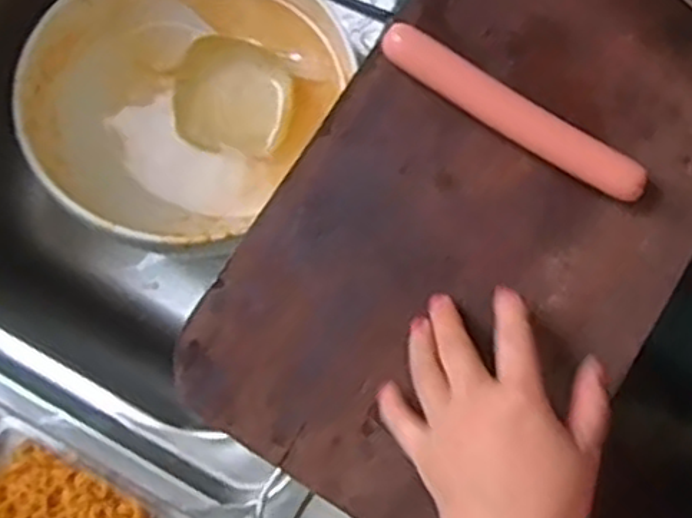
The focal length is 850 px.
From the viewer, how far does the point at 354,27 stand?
741 mm

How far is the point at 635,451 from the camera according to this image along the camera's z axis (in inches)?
46.40

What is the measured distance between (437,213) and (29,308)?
0.324 metres

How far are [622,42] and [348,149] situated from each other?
0.171 m

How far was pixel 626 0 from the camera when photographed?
474 millimetres

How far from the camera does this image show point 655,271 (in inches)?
17.77

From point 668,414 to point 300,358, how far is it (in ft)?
2.899

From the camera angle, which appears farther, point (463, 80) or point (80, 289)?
point (80, 289)

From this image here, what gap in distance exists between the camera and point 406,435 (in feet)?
1.397

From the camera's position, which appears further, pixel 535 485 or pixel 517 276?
pixel 517 276

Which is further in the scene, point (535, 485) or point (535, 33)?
point (535, 33)

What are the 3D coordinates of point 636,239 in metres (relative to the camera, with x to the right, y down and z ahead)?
(0.161, -0.010, 0.456)

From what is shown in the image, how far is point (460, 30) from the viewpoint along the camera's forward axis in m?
0.484

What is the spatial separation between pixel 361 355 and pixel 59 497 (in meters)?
0.182

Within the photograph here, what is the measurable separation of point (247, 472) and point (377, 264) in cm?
14.6

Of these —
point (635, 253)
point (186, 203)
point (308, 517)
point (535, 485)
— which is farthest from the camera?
point (186, 203)

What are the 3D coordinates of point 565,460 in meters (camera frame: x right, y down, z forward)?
(0.097, 0.089, 0.376)

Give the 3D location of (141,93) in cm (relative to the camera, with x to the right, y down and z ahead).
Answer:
(-15.8, -13.0, 68.2)

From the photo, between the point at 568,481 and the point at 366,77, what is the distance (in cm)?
24.9

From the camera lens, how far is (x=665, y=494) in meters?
1.160

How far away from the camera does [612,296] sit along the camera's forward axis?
453 mm

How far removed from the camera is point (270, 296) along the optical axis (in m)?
0.470

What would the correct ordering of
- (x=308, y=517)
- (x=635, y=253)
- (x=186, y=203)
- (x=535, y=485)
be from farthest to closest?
1. (x=186, y=203)
2. (x=308, y=517)
3. (x=635, y=253)
4. (x=535, y=485)
